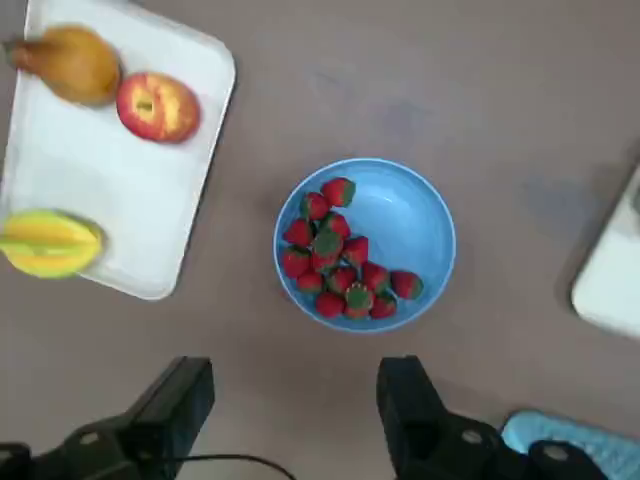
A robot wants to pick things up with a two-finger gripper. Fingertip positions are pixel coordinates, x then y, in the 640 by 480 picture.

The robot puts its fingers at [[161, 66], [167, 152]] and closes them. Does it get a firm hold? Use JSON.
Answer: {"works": true}

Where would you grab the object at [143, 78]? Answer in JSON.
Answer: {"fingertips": [[159, 152], [164, 64]]}

